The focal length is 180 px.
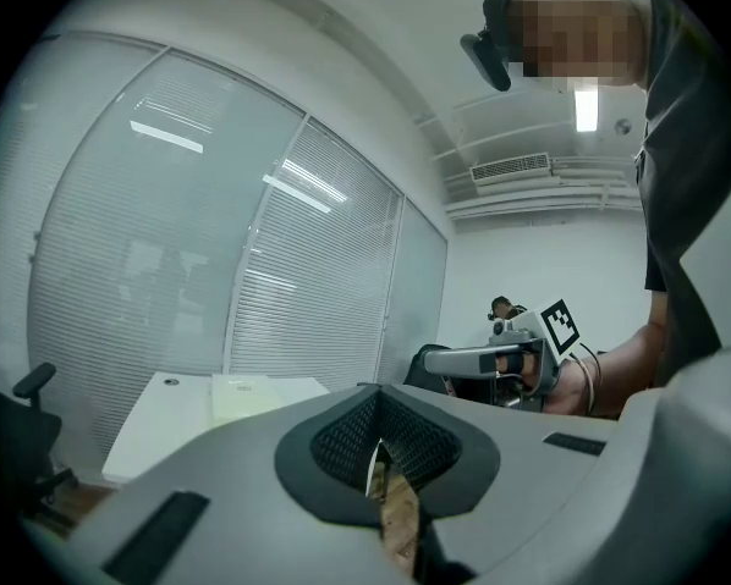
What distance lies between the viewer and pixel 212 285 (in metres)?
0.687

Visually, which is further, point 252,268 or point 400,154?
point 400,154

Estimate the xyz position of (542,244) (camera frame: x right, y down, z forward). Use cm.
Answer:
(209.5, -59.0, 163.3)

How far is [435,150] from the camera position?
79.82 inches

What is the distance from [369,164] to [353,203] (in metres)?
0.399

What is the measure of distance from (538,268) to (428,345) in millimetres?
1638

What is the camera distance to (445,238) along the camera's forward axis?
218.0cm

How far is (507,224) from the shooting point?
193.9 centimetres

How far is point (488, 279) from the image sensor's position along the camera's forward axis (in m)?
1.940

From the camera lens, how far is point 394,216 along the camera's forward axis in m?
1.512

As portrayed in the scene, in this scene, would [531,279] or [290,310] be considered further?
[531,279]

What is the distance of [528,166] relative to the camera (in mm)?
1240

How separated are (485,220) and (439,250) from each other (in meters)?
0.875

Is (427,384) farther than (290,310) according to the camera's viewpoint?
Yes

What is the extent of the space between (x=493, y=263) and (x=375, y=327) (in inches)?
66.96

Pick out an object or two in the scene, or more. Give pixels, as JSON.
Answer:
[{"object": "sheet", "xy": [267, 396]}, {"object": "table", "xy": [154, 431]}]

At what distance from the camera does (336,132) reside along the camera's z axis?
1.036m

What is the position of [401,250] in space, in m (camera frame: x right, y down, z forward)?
(0.313, -0.366, 1.570)
